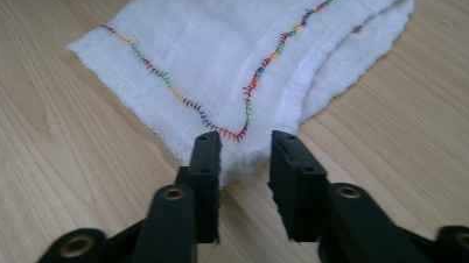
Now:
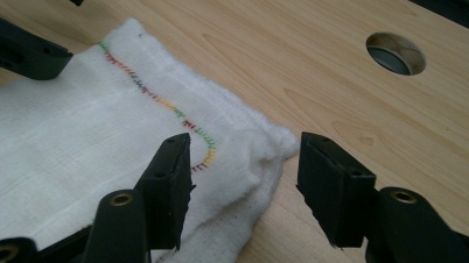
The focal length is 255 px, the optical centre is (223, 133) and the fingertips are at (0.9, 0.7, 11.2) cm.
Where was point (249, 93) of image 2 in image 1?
out of view
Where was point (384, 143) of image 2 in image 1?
[457, 27]
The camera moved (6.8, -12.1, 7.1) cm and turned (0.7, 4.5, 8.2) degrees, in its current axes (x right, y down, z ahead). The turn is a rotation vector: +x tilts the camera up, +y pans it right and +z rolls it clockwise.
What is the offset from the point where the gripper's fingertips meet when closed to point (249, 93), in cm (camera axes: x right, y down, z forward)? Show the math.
Match in image 1: out of view, so can't triangulate
Depth by eye ≈ 17.2 cm
Right of the camera = (x − centre x) × depth / focal length = (249 − 223) × 17.2 / 255 = 1.8 cm
Down from the camera = (y − centre y) × depth / focal length = (93 − 133) × 17.2 / 255 = -2.7 cm
From the fingertips = (right, down, depth) − fingertips = (1.8, -2.7, 17.2) − (0.9, 0.7, 11.2) = (0.9, -3.4, 6.0) cm
Would closing now pinch that exact spot? no
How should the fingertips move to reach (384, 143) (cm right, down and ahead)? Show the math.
Match in image 1: (457, 27)
Lens distortion: small
Corrected for the turn = (457, 27) rotated by (-0.7, -4.5, -8.2) degrees = (406, 8)
Parallax in y = 8 − 143 = -135 px
Pixels from centre = 8 − 133 = -125 px
Depth = (focal length × move down − pixels from centre × move ahead) / parallax = (255 × (-12.1) − (-125) × 7.1) / (-135) = (-3085.5 − (-887.5)) / (-135) = -2198 / (-135) = 16.3 cm
Right of the camera = (x − centre x) × depth / focal length = (384 − 223) × 16.3 / 255 = 10.3 cm
Down from the camera = (y − centre y) × depth / focal length = (143 − 133) × 16.3 / 255 = 0.6 cm
From the fingertips = (right, down, depth) − fingertips = (10.3, 0.6, 16.3) − (0.9, 0.7, 11.2) = (9.4, -0.1, 5.1) cm
Would closing now pinch that exact spot? no
